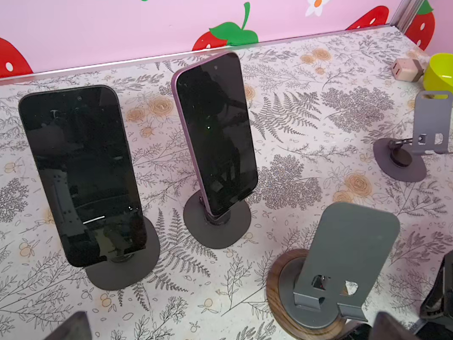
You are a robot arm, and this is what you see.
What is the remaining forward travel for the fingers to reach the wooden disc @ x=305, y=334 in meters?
0.130
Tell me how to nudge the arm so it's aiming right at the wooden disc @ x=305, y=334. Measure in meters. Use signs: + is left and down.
(-0.078, +0.195)
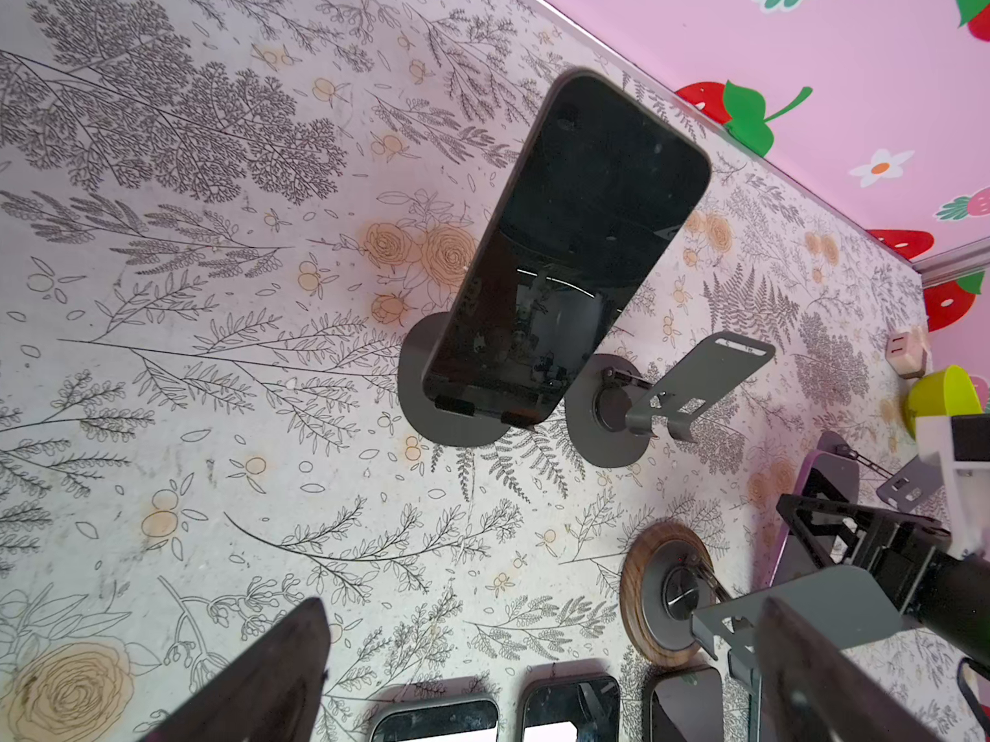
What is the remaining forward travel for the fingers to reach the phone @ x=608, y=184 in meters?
0.113
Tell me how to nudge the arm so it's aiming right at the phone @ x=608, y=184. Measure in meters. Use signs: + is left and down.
(-0.026, -0.073)
